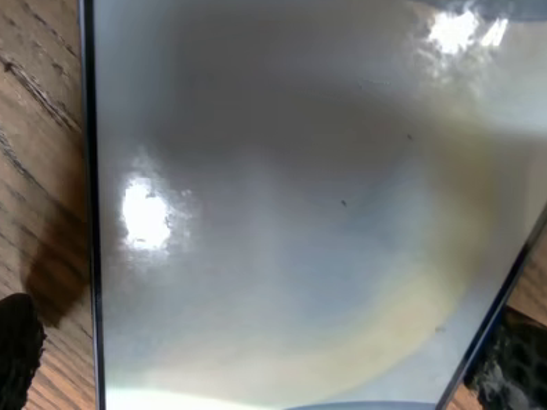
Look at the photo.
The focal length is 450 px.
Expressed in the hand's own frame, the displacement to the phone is 0.02 m right, 0.05 m up and 0.00 m forward.
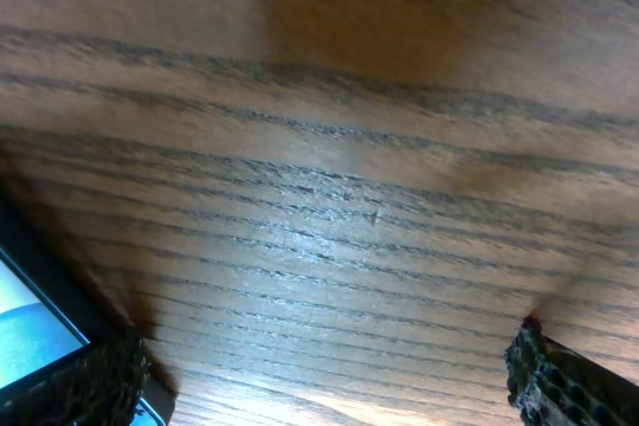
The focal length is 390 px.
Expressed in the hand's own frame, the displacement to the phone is 0.07 m left, 0.01 m up and 0.01 m back.
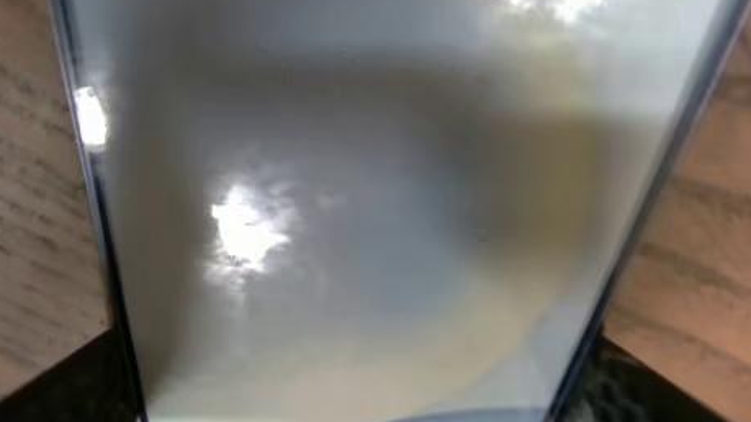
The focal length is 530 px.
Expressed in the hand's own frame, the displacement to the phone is 0.00 m right, 0.05 m up and 0.00 m back.
